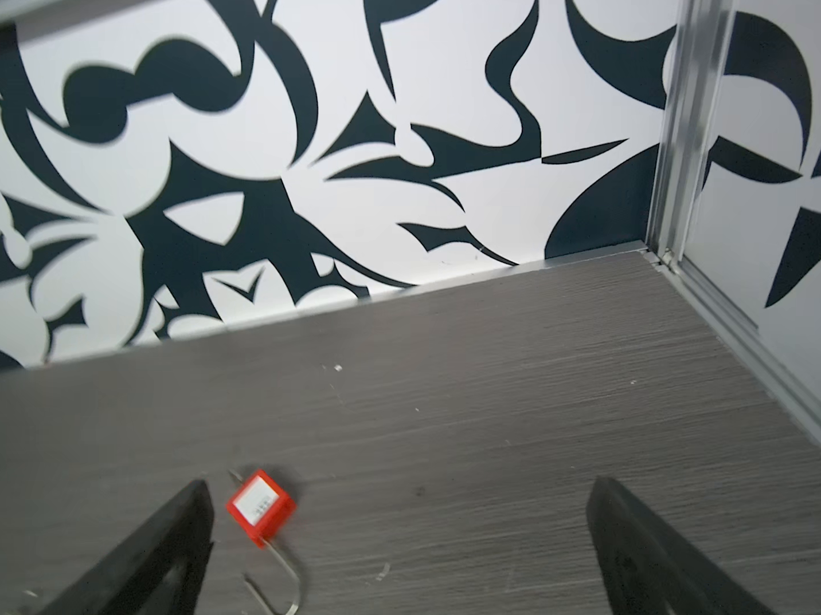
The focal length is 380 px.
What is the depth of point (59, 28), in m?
0.411
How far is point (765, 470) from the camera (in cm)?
28.1
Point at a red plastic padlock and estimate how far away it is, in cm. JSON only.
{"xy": [258, 505], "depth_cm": 32.8}
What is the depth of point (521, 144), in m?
0.479
